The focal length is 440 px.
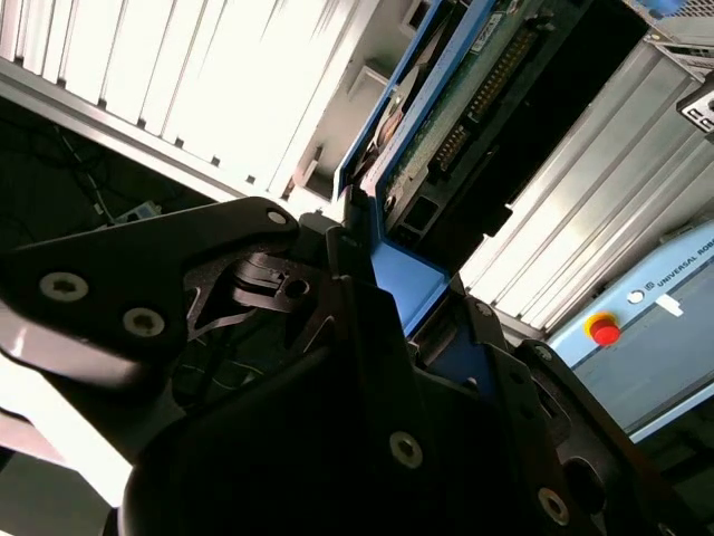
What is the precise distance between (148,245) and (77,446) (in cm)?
3.5

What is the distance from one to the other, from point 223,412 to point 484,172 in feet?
0.300

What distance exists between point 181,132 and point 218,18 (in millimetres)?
115

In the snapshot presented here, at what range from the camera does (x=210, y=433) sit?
6.2cm

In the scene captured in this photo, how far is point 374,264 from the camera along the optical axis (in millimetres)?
130

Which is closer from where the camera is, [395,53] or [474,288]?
[395,53]

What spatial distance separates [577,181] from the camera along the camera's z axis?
0.461 m

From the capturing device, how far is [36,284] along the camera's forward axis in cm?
6.6

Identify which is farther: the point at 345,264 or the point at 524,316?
the point at 524,316

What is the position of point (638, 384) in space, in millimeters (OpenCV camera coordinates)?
(361, 152, 557)

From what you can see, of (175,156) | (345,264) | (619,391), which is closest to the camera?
(345,264)

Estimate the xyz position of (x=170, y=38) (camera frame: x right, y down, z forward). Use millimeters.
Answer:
(-171, -209, 402)

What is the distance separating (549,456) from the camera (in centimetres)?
8.1

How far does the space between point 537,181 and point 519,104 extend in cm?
38.3

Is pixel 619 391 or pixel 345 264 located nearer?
pixel 345 264

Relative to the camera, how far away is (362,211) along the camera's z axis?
5.83 inches

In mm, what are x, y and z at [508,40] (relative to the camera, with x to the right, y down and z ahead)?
(39, -58, 112)

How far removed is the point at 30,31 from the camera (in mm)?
402

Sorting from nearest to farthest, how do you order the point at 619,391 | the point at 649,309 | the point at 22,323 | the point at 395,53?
the point at 22,323 < the point at 395,53 < the point at 649,309 < the point at 619,391

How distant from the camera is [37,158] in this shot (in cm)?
131.7

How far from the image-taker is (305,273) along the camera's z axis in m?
0.112

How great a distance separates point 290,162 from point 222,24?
13.8cm

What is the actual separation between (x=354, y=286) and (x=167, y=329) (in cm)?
4.0
